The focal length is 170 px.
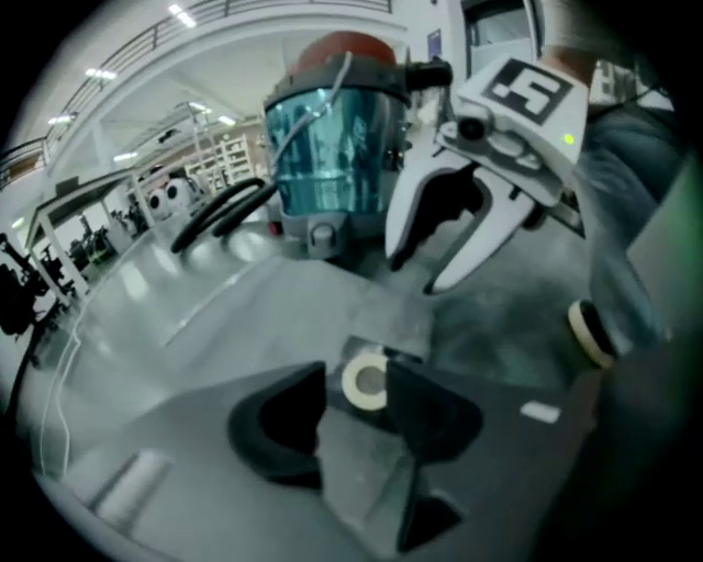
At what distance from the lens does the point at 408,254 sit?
0.410 feet

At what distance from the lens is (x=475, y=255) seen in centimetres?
9.4

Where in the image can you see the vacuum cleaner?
(336,144)

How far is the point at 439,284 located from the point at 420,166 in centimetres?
10.0

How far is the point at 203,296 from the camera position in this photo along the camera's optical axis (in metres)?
0.274

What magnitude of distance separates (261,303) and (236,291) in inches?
3.02

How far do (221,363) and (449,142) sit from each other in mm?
356

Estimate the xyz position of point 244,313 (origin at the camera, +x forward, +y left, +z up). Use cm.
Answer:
(24.7, 18.5, -5.5)

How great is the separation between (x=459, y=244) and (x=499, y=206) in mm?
38

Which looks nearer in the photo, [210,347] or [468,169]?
[468,169]

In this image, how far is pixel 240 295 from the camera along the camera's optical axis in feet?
0.903

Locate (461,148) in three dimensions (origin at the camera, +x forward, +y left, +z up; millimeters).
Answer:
(91, -82, 100)

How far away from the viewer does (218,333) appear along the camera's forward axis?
0.215 meters

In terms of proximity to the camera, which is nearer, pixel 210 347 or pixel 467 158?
pixel 467 158

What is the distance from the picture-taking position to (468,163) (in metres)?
0.093

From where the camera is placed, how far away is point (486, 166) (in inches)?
3.33

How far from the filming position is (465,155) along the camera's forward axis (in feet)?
0.301

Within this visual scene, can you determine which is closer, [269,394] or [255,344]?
[269,394]
